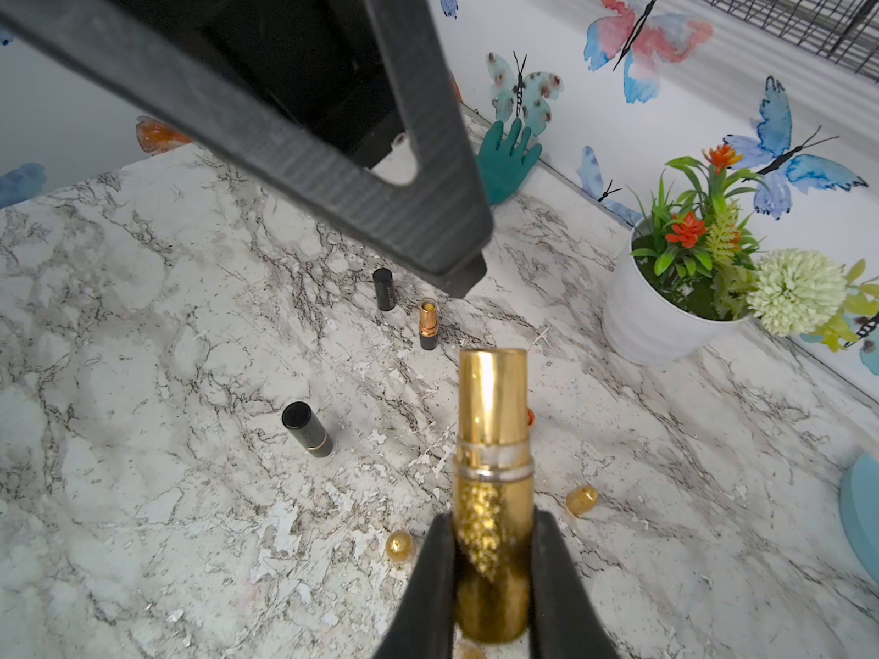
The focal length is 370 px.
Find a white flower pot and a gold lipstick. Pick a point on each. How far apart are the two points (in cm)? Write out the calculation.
White flower pot: pixel (654, 333), depth ≈ 34.7 cm
Gold lipstick: pixel (493, 454), depth ≈ 7.9 cm
Difference in the image plane ≈ 16.0 cm
Depth difference = 34.7 − 7.9 = 26.8 cm
Distance = √(difference in the image plane² + depth difference²) = √(16.0² + 26.8²) = 31.2 cm
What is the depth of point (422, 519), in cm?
30.8
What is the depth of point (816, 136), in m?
0.38
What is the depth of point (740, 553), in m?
0.33
